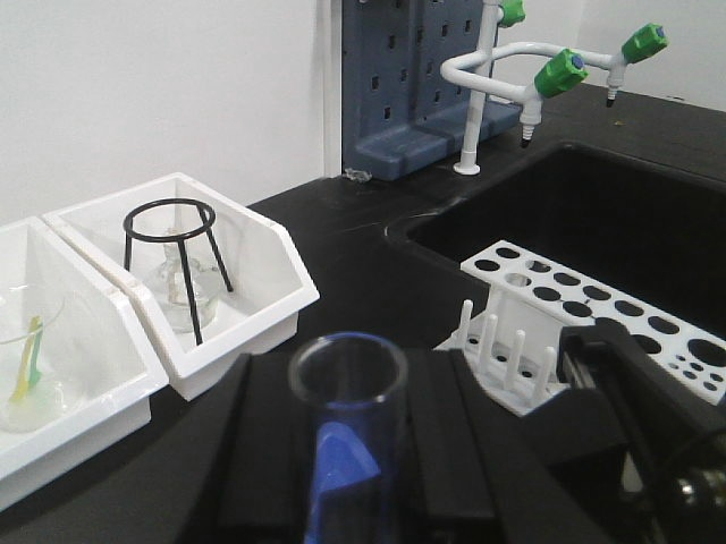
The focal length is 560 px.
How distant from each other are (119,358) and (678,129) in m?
1.126

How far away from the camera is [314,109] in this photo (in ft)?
2.763

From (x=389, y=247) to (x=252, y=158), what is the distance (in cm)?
23.9

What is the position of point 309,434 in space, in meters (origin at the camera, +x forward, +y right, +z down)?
(0.088, -0.007, 0.029)

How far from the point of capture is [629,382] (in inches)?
6.64

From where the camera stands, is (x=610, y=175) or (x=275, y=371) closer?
(x=275, y=371)

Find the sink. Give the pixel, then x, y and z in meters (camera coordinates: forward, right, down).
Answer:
(591, 214), at (1.022, 0.433, -0.062)

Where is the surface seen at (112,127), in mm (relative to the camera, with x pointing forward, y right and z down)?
(631, -271, -137)

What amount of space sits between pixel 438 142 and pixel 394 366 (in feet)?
2.814

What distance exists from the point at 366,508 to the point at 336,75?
0.802 metres

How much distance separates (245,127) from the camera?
30.02 inches

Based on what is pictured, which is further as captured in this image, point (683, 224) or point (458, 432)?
point (683, 224)

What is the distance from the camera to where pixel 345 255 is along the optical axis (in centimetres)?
70.7

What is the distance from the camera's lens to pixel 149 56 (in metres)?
0.630

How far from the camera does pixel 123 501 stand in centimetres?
7.2

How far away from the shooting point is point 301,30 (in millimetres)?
769

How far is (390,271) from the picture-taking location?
67.9 centimetres

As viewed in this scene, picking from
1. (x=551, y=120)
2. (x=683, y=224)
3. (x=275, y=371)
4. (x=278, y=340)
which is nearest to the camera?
(x=275, y=371)
